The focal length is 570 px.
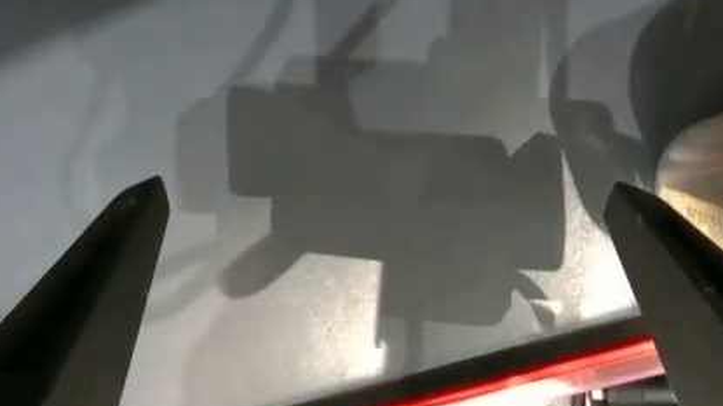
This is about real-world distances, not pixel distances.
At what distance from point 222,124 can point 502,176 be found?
87 mm

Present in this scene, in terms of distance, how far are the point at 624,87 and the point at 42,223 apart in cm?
18.9

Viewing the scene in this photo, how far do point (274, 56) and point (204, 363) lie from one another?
10.4cm

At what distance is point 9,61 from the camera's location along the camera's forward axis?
187mm

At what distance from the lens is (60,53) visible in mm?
184

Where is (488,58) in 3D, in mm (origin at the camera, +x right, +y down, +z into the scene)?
(36, -41, 166)

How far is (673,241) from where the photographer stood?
0.107 meters

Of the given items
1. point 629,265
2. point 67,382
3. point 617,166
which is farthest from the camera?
point 617,166

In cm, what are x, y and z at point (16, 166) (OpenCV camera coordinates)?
(-11.7, -1.2, 19.2)

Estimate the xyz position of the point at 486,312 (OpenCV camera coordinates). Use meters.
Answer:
(0.038, 0.033, 0.174)

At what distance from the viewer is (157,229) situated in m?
0.125

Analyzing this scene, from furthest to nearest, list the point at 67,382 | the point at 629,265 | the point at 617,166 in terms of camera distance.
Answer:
the point at 617,166, the point at 629,265, the point at 67,382

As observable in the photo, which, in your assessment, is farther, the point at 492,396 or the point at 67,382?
the point at 492,396

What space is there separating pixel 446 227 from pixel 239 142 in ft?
0.228

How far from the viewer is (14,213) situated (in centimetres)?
19.5

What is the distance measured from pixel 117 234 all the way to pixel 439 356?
109 mm

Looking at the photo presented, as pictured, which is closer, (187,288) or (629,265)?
(629,265)

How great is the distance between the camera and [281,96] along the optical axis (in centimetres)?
17.6

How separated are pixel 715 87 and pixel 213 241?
0.152 m

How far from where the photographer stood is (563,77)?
0.535ft

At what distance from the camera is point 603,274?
0.166 meters

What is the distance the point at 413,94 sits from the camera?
171mm

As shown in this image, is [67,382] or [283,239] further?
[283,239]
